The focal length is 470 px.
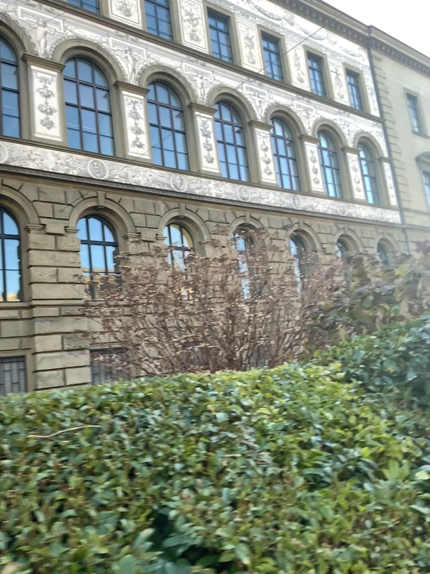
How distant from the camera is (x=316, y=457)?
1618 millimetres

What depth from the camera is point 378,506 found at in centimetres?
142

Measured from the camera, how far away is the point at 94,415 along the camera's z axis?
1.65m

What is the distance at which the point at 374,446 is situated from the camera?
1.77 metres

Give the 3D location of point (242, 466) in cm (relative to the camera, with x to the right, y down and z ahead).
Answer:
(9, 58, 148)

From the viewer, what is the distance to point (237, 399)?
1947 millimetres

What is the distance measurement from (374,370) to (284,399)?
68 centimetres

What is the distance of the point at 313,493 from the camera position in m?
1.40

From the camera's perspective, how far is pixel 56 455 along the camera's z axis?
1368 mm

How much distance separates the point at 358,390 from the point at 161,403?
1.01m

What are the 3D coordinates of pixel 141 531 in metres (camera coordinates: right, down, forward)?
(-0.17, 0.60, 1.13)

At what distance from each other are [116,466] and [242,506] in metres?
0.38

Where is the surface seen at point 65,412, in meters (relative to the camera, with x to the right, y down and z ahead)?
(-0.51, 0.45, 1.62)

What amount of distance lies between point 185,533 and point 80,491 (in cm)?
30

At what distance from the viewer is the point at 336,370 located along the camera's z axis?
2.49 m

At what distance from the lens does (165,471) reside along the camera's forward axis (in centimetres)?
139
